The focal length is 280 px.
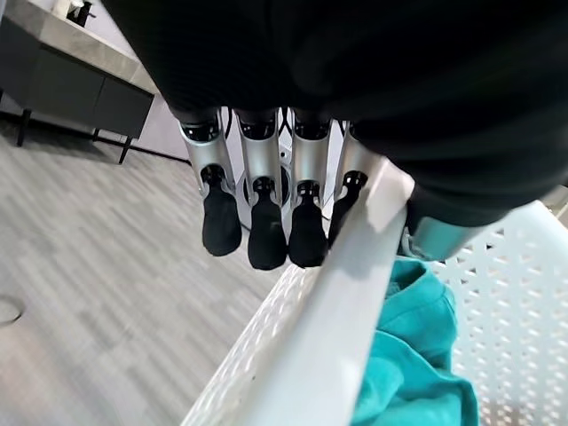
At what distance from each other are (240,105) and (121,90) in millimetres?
2164

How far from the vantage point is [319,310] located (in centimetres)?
6.9

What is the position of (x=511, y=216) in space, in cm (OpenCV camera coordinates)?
(12.5, -0.7, 15.7)

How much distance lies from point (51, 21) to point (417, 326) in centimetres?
199.4

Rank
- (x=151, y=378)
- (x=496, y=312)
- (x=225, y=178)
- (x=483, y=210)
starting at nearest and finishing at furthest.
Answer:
(x=483, y=210) → (x=225, y=178) → (x=496, y=312) → (x=151, y=378)

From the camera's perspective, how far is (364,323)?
6.9 cm

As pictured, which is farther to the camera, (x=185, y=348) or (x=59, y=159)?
(x=59, y=159)

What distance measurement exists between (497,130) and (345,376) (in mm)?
58

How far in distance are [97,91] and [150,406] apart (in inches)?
69.82

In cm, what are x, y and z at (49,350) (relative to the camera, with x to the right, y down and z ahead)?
(-63.2, 31.9, 72.1)

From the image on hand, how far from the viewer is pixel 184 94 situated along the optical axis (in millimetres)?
72

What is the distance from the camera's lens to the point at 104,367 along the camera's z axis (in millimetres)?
752

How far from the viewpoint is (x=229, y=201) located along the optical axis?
12.1 cm

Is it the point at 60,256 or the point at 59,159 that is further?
the point at 59,159

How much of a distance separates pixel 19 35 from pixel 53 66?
25.0 cm

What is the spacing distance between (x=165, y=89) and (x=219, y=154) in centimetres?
4.5

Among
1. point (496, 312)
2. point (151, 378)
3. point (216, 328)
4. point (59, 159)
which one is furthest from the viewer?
point (59, 159)

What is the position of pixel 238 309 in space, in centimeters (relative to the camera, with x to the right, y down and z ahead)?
(-23.9, 36.8, 126.1)

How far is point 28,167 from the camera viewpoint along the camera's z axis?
1391 millimetres

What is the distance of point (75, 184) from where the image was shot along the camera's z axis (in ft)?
4.865

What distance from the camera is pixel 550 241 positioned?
15.9 cm

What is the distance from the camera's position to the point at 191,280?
1276 millimetres

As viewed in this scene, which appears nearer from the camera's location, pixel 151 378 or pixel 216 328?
pixel 151 378
